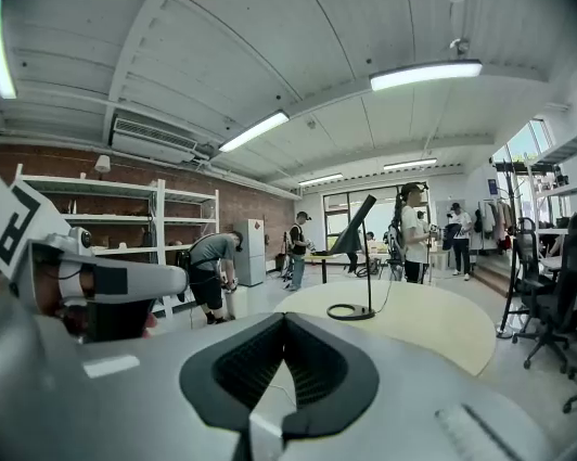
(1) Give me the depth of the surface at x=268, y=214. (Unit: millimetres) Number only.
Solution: 4438
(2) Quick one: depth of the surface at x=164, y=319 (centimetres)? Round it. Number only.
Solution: 165
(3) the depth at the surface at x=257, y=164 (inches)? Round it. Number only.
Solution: 136
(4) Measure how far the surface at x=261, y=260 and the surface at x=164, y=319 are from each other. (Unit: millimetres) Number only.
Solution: 2046
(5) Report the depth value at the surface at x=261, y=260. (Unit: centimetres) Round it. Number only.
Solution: 333
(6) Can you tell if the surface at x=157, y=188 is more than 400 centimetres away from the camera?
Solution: no
